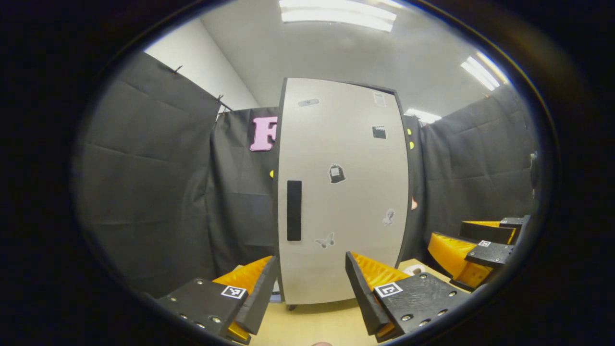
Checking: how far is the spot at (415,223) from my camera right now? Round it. about 93 centimetres
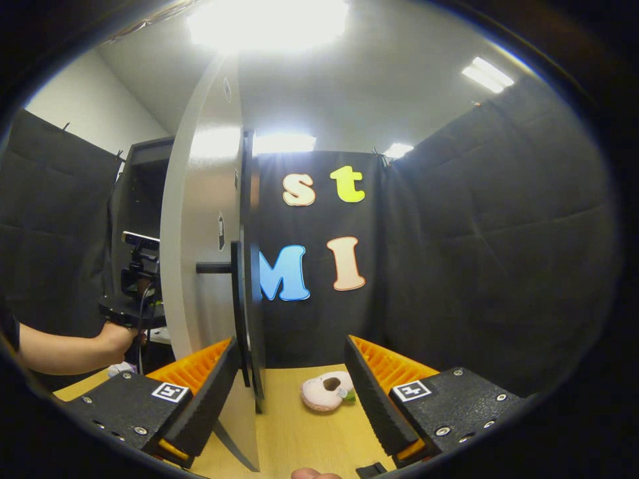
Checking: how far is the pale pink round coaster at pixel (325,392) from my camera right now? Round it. about 45 centimetres
